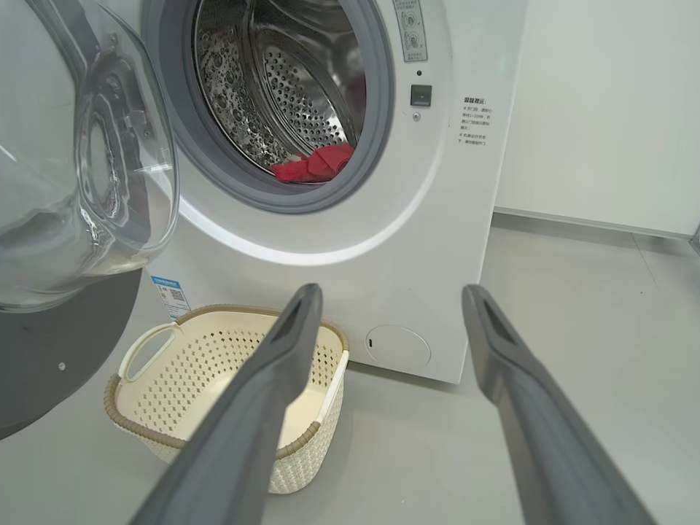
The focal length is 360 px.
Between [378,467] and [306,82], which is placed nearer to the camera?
[378,467]

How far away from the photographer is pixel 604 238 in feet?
3.168

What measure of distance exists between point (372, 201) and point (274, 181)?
0.175 meters

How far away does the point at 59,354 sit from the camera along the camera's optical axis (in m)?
0.303

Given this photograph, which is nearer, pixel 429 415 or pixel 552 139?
pixel 429 415

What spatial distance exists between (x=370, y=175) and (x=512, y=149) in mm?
612

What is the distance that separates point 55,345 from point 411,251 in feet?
1.198

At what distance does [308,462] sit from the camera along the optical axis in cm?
41.9

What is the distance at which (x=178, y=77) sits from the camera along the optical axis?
494mm

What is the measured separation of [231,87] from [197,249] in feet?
1.191

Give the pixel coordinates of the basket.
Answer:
[136, 411]

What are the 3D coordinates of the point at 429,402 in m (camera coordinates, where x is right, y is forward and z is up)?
(0.130, 0.556, -0.230)

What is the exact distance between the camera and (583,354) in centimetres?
61.9

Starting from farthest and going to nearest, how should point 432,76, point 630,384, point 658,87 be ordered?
point 658,87
point 630,384
point 432,76

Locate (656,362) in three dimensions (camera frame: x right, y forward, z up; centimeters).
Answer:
(56.7, 59.0, -18.4)

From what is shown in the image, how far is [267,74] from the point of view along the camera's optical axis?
0.784m

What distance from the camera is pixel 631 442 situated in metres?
0.467

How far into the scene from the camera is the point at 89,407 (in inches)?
22.75
